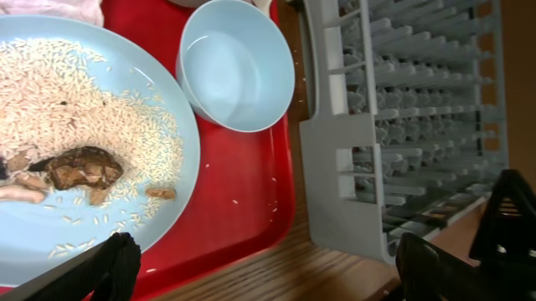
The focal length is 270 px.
> In the approach direction, what's the distance between the fingertips and the rack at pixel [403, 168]?
33.2 cm
> How far is the plate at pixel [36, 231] in front of your fingers, counting only the gripper's forward direction?
7.4 cm
> How far to the left or right of where the gripper is pointing is the plate?
16.3 cm left
